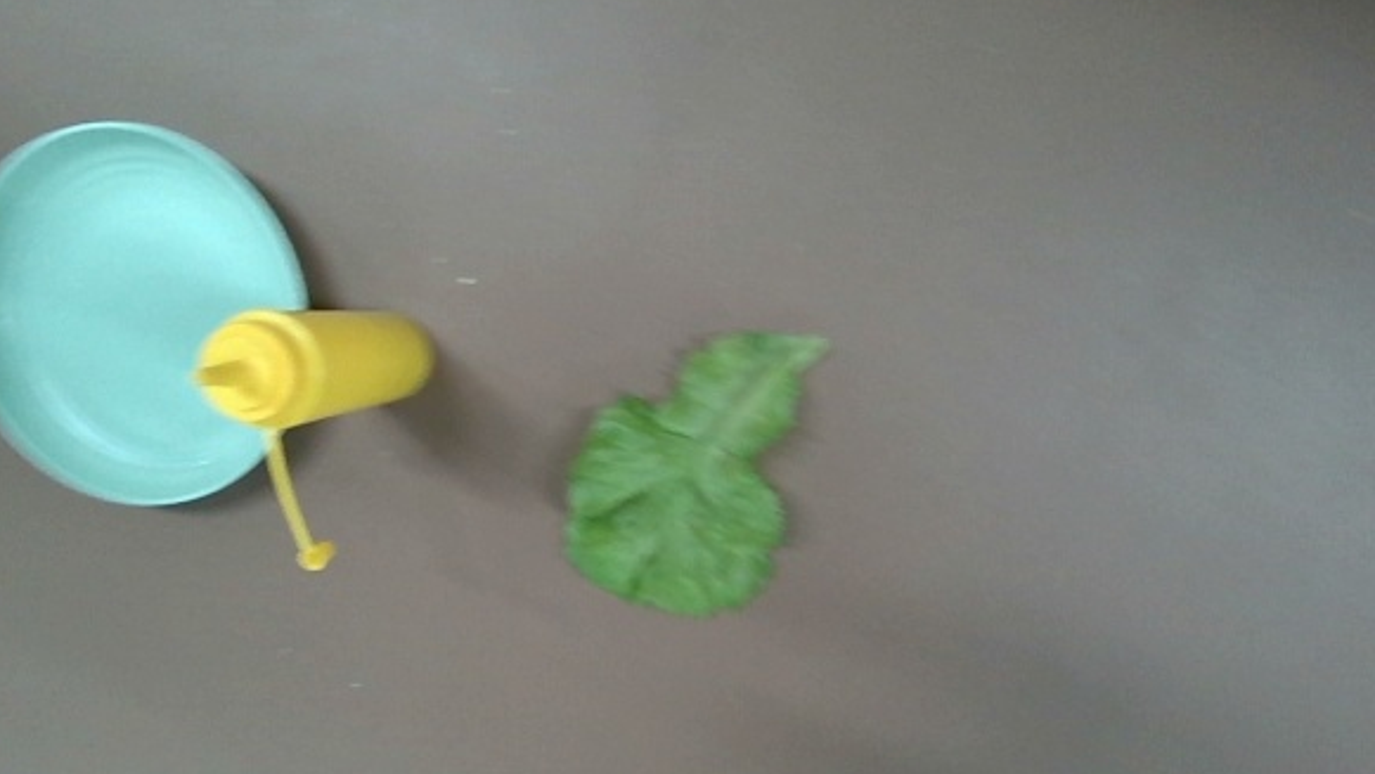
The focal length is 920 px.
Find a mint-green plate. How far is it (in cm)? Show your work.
Position in the image: (110, 244)
Edges: (69, 487), (169, 131)
Size in the image = sqrt((169 - 69)^2 + (487 - 131)^2) = 370 px
Physical size: about 20.0 cm
Depth = focal length * physical size / size in the image = 920 * 20.0 / 370 = 49.7 cm
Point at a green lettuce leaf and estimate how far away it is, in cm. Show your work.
Position in the image: (678, 526)
Edges: (654, 605), (715, 340)
Size in the image = sqrt((715 - 654)^2 + (605 - 340)^2) = 272 px
Physical size: about 14.4 cm
Depth = focal length * physical size / size in the image = 920 * 14.4 / 272 = 48.7 cm
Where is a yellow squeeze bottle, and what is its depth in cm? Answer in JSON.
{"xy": [278, 372], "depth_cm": 34.3}
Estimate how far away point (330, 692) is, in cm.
53.9
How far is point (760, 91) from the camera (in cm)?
44.0
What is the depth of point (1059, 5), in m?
0.417
